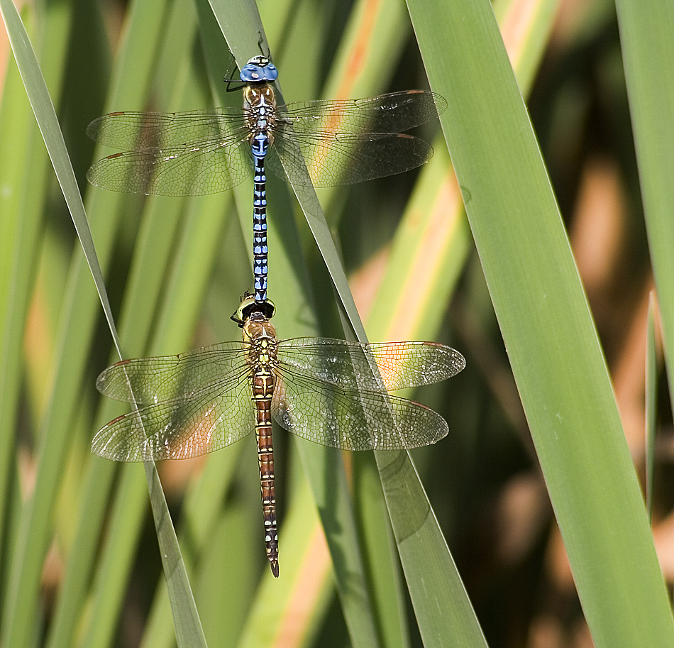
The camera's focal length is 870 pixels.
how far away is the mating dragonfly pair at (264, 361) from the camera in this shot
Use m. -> 0.202 m or so.
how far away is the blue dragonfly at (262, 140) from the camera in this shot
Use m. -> 0.194 m or so.
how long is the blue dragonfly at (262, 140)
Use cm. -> Around 7.8 cm long.
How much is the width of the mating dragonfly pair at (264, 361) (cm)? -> About 7.8 cm across.
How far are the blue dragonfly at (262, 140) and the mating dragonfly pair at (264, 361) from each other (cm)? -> About 5.0 cm.
